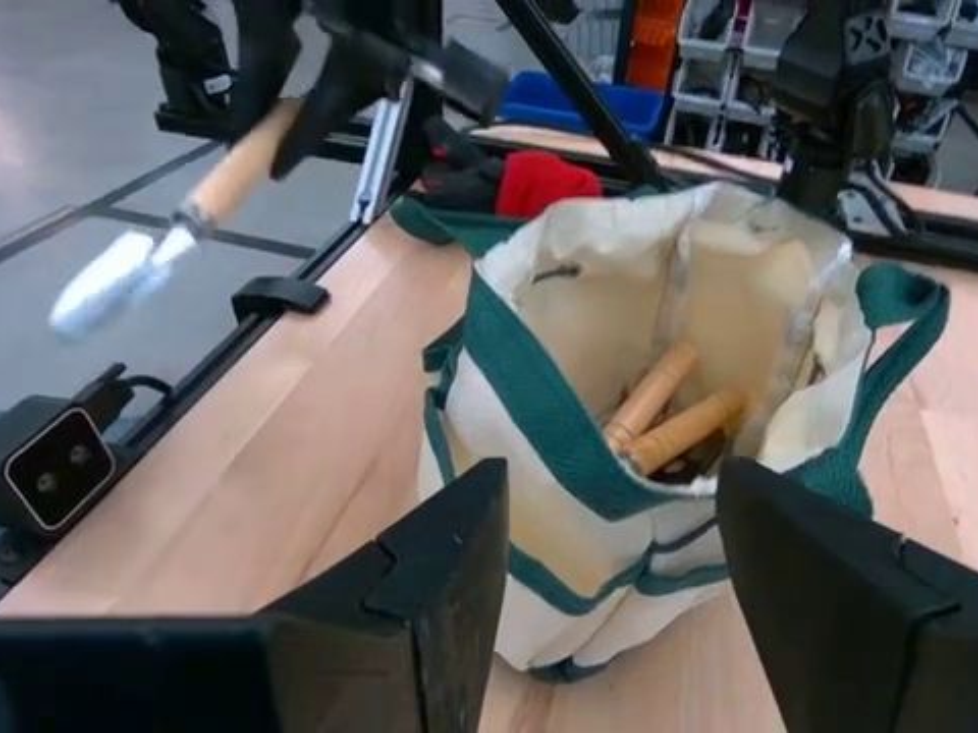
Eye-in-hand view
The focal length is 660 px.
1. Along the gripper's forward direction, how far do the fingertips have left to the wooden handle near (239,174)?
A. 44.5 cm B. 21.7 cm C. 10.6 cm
B
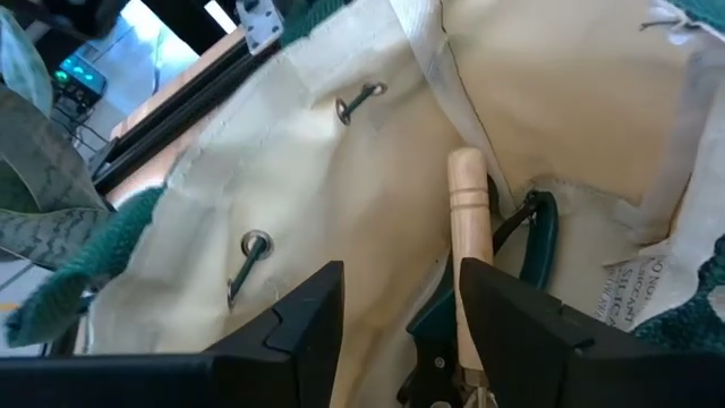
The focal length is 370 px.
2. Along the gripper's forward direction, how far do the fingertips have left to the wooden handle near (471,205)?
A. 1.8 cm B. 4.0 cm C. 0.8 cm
B
